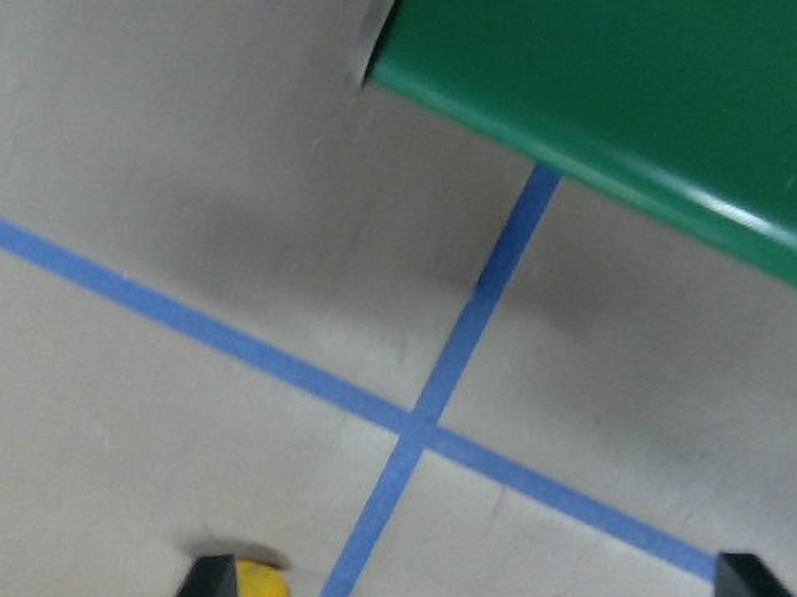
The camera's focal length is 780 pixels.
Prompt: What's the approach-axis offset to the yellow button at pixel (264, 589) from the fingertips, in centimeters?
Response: About 9.8 cm, forward only.

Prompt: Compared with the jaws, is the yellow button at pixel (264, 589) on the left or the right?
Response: Looks like left.

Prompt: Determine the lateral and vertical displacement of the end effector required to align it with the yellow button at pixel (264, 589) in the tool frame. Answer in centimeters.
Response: The gripper should go 6.5 cm left and 5.6 cm down.

